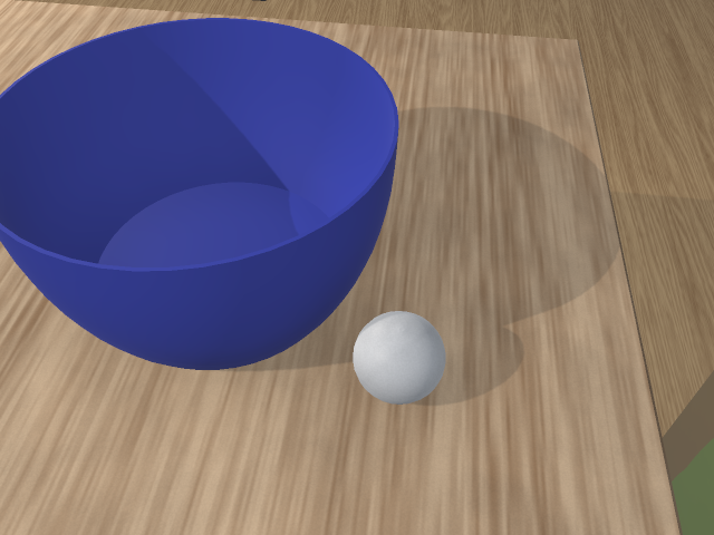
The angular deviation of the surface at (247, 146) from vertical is 22°.
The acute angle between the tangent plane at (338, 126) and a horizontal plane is 79°.
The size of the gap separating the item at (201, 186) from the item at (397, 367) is 1.5 cm.
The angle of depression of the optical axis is 48°.
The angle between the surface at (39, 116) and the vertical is 3°.
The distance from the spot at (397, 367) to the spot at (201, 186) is 17.8 cm.
